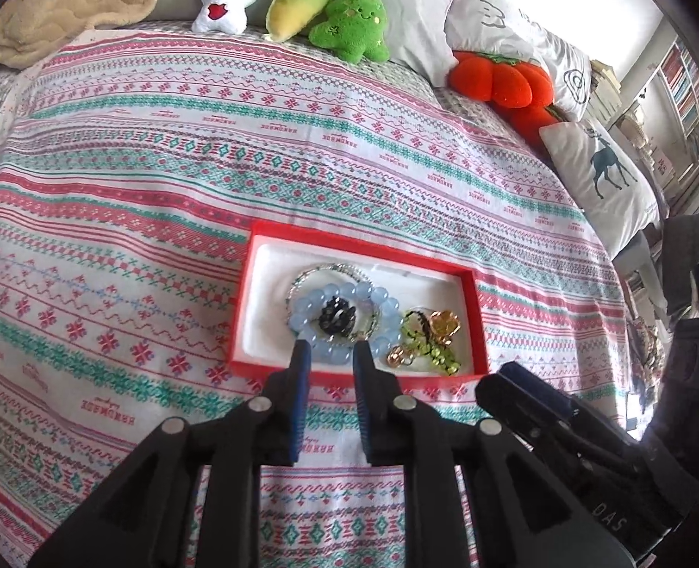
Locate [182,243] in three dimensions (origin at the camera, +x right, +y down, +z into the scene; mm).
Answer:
(-128, -31, 191)

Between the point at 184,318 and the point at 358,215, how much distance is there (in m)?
0.17

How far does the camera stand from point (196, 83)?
248mm

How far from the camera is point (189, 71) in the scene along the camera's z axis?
0.24 metres

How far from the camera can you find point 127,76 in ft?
0.70

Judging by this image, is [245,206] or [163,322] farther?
[245,206]

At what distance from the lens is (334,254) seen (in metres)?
0.20

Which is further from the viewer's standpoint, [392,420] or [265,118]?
[265,118]

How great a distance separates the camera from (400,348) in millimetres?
191

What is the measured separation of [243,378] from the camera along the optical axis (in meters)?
0.18

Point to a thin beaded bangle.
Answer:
[317,272]

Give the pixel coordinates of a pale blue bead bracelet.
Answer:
(343, 295)

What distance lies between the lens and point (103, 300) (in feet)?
0.46

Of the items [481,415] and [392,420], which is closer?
[392,420]

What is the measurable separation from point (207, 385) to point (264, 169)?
18.5cm

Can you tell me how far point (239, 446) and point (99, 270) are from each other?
180 mm

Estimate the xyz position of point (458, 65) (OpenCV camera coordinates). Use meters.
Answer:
(0.295, -0.563, 0.540)

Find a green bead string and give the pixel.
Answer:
(435, 353)

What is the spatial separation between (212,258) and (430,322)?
0.557 feet

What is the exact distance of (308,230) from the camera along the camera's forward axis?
7.18 inches

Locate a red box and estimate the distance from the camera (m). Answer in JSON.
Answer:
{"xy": [360, 248], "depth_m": 0.199}
